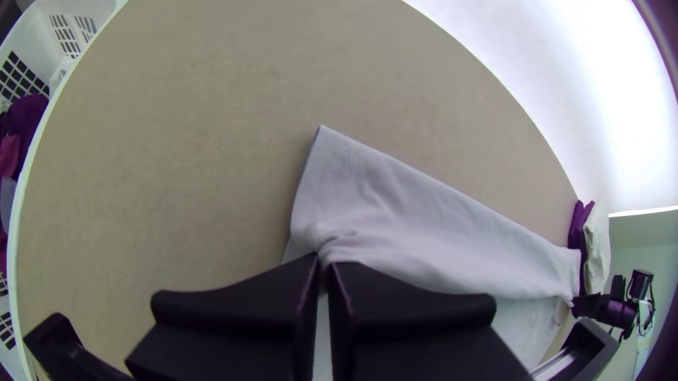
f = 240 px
<question>What's the depth to the surface at (477, 161)? Reply in plain English.</question>
<answer>The distance from the camera to the surface at (477, 161) is 22.0 cm.</answer>
<question>depth from camera for the surface at (175, 159)
Reply in plain English.</question>
<answer>Seen from the camera, the surface at (175, 159) lies at a depth of 13.5 cm.</answer>
<question>What is the direct line distance between the t-shirt at (395, 219) and the surface at (429, 63)? Reply in plain English.</question>
<answer>A straight line from the t-shirt at (395, 219) to the surface at (429, 63) would be 17.3 cm long.</answer>
<question>The t-shirt at (395, 219) is how far from the camera? Reply in plain English.</question>
<answer>The z-distance from the camera to the t-shirt at (395, 219) is 17.2 cm.</answer>
